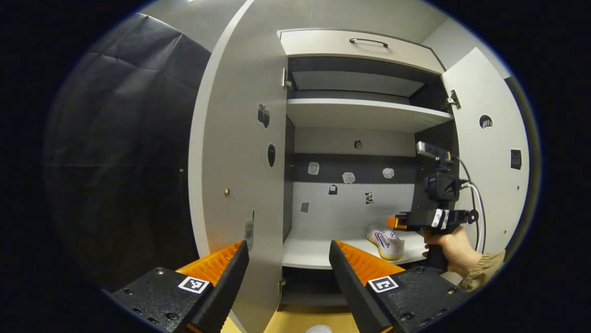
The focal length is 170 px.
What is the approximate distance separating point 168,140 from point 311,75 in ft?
1.90

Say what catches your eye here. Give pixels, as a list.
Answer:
- olive ribbed cuff (482,269)

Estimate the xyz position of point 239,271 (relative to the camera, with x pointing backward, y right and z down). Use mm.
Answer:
(-103, -43, 94)

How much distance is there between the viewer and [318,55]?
0.34 meters

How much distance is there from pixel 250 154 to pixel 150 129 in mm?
517

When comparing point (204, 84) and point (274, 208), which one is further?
point (274, 208)

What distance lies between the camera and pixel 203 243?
0.355 feet

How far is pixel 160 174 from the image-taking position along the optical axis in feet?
1.55

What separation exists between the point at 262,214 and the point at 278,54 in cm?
35.7

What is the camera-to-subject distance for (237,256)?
0.362ft

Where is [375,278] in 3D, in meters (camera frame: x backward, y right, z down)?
(-0.071, 0.049, 0.076)

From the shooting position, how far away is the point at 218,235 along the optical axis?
0.12 meters

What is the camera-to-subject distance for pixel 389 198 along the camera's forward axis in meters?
0.54

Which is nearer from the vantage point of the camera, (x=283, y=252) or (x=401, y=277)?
(x=401, y=277)

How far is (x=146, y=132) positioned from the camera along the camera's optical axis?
0.39 metres

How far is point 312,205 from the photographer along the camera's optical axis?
1.892ft

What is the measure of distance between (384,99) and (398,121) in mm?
192
